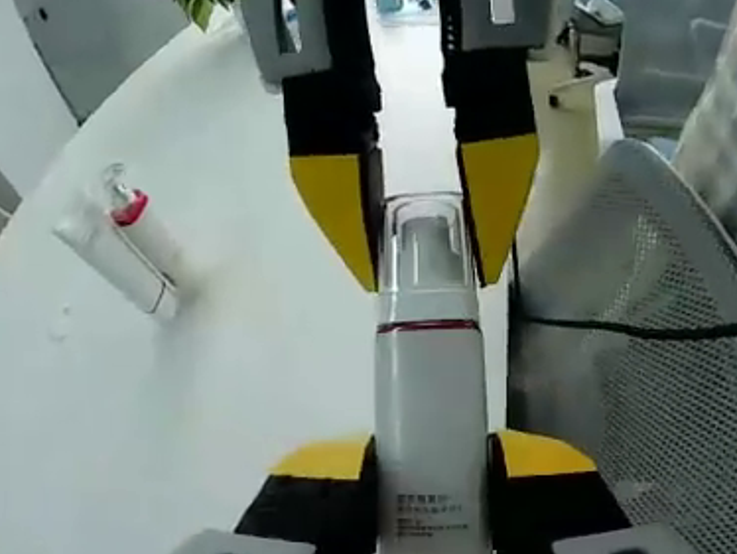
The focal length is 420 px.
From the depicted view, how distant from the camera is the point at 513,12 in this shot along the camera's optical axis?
3.29 inches

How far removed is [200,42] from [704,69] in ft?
4.750

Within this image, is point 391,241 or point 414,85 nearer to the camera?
point 391,241

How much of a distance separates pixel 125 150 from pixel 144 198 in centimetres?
50.3

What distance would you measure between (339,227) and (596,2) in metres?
1.431

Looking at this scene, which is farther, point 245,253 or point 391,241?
point 245,253

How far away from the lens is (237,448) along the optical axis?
322 millimetres

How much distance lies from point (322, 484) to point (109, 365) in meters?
0.445

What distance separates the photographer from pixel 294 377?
349mm

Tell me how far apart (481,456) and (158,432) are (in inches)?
14.36

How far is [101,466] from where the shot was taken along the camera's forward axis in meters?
0.338

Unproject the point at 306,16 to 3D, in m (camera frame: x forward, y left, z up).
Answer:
(0.094, 0.019, 0.068)

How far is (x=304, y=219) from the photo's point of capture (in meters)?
0.460

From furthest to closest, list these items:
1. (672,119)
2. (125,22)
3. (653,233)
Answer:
(125,22) > (672,119) > (653,233)

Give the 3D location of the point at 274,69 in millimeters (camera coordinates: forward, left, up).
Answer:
(103, 28, 56)

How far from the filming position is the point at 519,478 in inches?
3.12

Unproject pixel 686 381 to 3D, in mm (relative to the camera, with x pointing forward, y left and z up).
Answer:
(158, -155, -57)

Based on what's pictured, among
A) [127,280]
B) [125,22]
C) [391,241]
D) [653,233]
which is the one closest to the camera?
[391,241]

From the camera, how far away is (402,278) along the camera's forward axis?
0.363 feet

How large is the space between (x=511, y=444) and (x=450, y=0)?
11.4 cm

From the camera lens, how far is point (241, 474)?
1.010 feet

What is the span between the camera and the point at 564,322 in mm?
272

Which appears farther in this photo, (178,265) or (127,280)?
(178,265)
